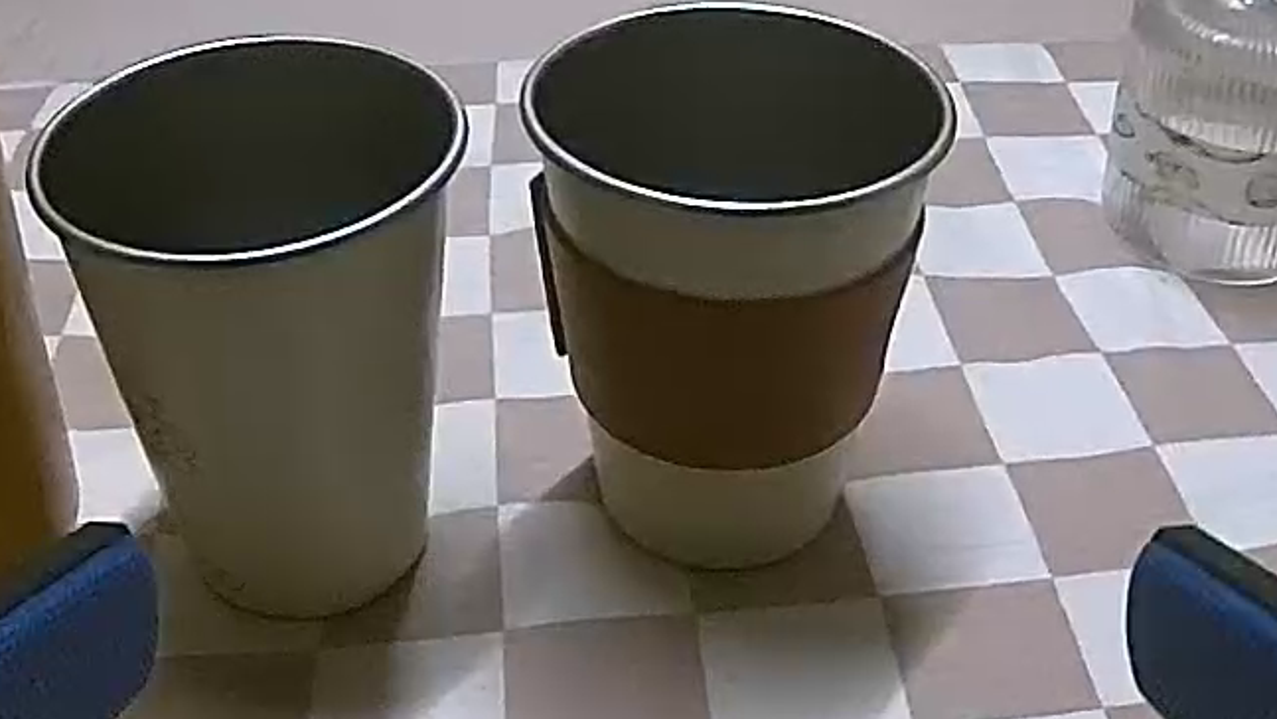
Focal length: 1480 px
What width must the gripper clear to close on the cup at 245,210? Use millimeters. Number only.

66

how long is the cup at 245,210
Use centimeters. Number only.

11.5

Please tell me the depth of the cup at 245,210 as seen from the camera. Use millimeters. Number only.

310

